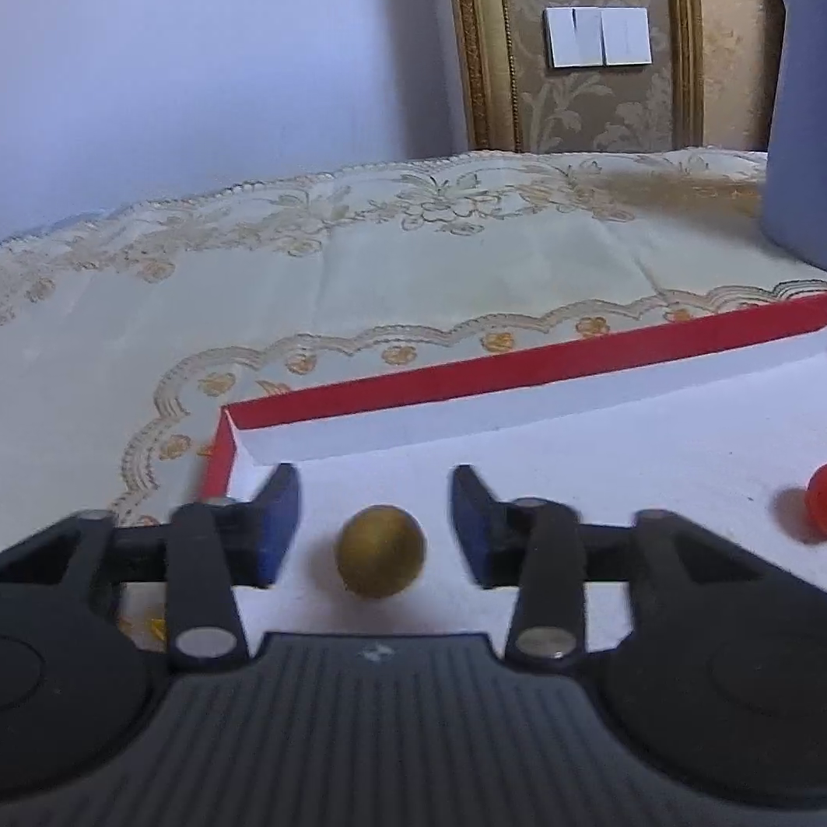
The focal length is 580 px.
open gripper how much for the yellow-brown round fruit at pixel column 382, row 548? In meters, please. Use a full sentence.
To grasp the yellow-brown round fruit at pixel column 382, row 548, the gripper must open about 0.031 m.
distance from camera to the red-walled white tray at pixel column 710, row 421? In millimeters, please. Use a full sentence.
The red-walled white tray at pixel column 710, row 421 lies at roughly 225 mm from the camera.
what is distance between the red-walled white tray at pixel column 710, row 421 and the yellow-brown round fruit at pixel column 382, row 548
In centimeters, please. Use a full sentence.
Taking depth into account, the red-walled white tray at pixel column 710, row 421 and the yellow-brown round fruit at pixel column 382, row 548 are 15.6 cm apart.
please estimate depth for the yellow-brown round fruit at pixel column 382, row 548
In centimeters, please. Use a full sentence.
The yellow-brown round fruit at pixel column 382, row 548 is at a depth of 17.7 cm.
